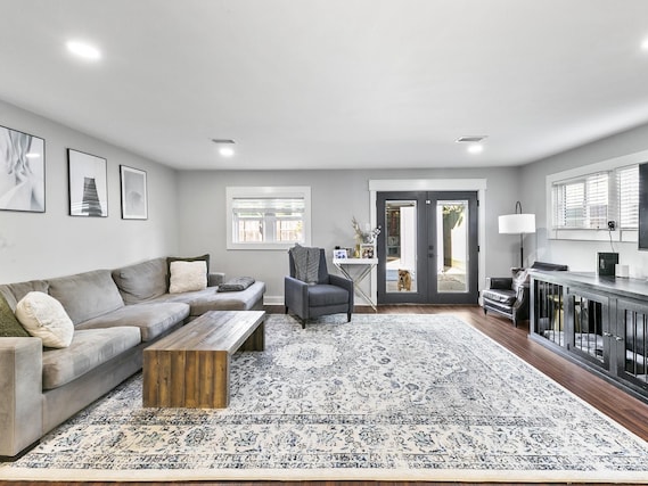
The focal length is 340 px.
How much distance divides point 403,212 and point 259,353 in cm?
349

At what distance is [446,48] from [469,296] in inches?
182

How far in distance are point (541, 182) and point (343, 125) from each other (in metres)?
3.49

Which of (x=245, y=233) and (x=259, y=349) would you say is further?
(x=245, y=233)

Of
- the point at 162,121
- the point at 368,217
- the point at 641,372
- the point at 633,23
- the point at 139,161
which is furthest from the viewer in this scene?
the point at 368,217

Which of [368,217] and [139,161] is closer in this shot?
[139,161]

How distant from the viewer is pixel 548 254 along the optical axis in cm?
488

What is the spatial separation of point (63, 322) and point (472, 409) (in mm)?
2855

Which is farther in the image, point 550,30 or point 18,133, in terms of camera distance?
point 18,133

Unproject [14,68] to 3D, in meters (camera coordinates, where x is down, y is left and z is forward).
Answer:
(-1.14, 2.03, 2.21)

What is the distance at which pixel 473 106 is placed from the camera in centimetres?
288

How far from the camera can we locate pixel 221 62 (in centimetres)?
212

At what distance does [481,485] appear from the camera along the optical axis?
1.64m

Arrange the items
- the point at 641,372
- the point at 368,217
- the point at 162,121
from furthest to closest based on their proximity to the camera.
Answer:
the point at 368,217 > the point at 162,121 > the point at 641,372

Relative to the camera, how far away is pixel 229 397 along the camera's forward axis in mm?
2398

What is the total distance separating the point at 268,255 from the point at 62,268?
293 cm

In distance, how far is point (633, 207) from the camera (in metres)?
3.48

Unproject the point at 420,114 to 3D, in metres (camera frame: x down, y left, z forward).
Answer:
(-1.17, -0.88, 3.06)

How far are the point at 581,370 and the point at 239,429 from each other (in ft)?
9.72

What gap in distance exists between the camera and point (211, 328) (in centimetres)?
287

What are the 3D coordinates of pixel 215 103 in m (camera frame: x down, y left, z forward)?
(-1.16, 0.90, 2.79)

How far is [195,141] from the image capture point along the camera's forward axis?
13.0ft

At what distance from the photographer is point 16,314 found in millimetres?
2183
